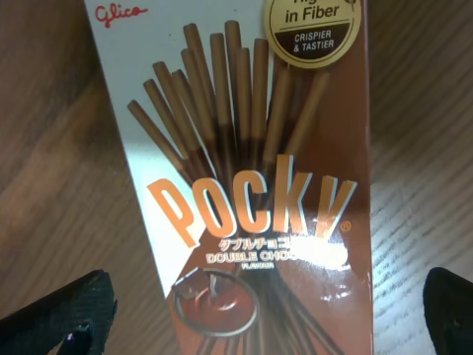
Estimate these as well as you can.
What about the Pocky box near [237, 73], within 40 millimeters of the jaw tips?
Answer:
No
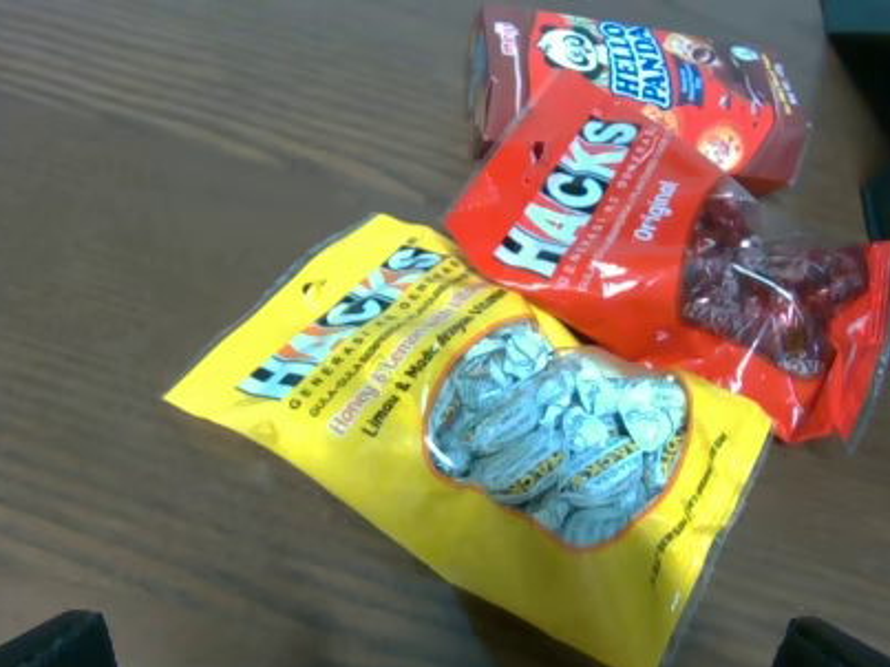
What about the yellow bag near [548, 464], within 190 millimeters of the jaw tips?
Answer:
Yes
